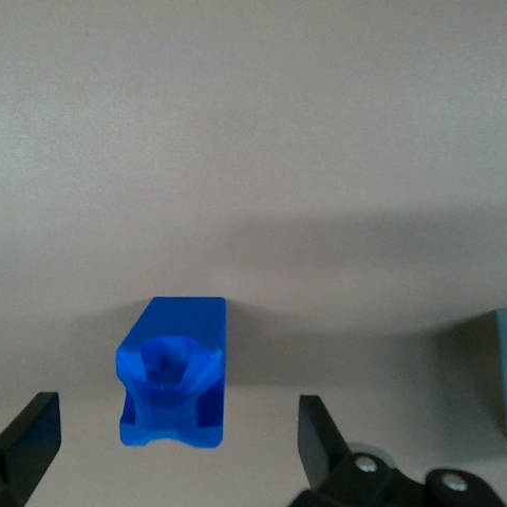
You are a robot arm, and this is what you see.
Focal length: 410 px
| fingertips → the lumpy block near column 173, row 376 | 1.6 centimeters. |
